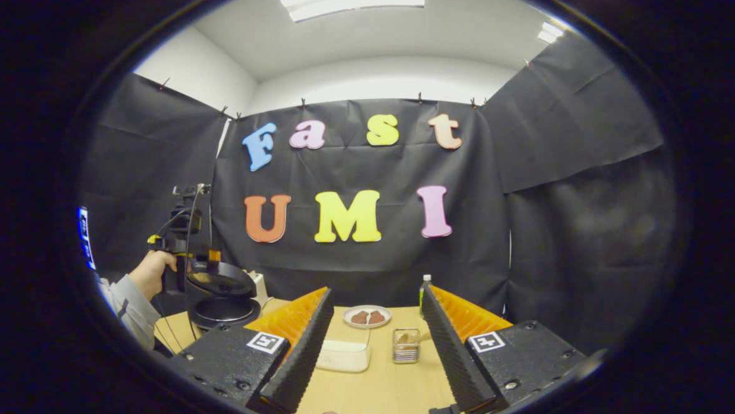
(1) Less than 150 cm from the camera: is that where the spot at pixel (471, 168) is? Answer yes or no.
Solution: Yes
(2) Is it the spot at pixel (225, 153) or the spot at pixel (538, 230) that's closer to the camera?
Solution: The spot at pixel (538, 230)
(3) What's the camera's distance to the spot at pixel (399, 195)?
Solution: Roughly 110.1 cm
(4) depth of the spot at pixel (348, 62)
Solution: Roughly 176.9 cm
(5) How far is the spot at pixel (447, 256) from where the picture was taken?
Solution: Roughly 98.7 cm
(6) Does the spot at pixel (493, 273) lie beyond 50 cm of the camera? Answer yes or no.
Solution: Yes
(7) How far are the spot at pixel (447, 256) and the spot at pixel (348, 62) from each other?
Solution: Roughly 248.4 cm
